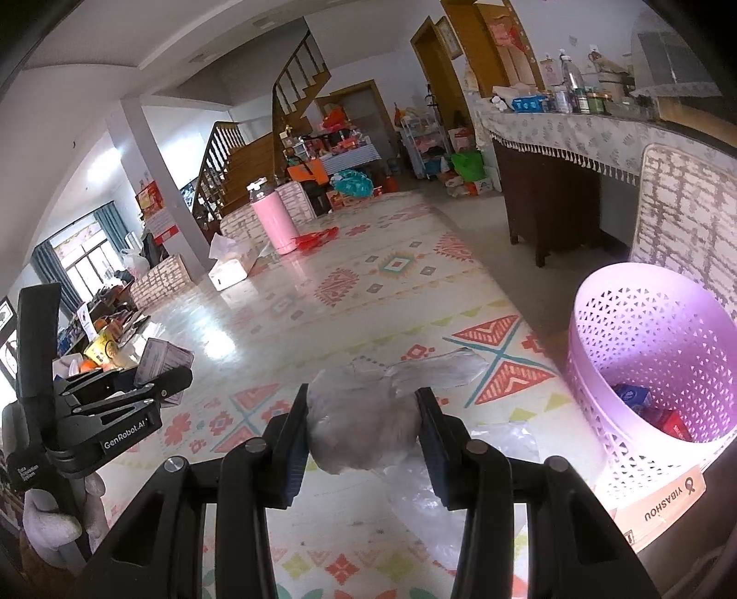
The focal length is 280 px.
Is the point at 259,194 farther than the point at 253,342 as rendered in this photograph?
Yes

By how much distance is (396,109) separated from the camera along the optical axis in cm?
384.4

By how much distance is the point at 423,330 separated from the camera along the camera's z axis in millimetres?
269

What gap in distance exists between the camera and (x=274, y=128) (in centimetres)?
287.7

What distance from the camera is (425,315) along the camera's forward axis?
11.16 inches

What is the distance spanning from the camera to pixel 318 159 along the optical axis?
263.6 centimetres

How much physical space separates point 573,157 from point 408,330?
1.057 meters

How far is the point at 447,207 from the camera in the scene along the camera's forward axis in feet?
8.505

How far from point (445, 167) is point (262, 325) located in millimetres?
3782

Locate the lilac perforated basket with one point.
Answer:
(645, 332)

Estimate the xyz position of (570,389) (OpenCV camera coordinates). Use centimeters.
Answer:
(15.0, 5.2, 16.0)

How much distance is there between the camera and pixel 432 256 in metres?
0.373

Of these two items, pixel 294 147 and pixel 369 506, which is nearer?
pixel 369 506

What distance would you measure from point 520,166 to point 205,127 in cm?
545.0

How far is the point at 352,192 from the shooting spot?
2.464 meters

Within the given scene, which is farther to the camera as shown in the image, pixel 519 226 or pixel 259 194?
pixel 519 226

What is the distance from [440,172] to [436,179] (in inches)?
4.47

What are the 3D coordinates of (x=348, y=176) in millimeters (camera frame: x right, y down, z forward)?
(-152, -1345, 2448)
